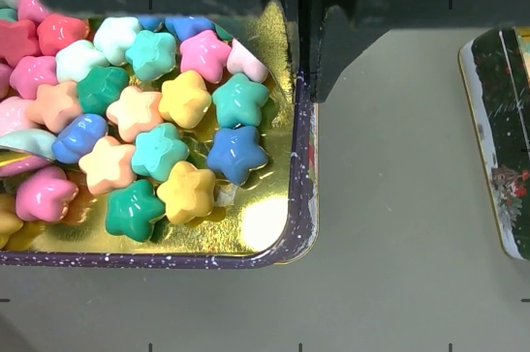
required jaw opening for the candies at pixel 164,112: 2.1 centimetres
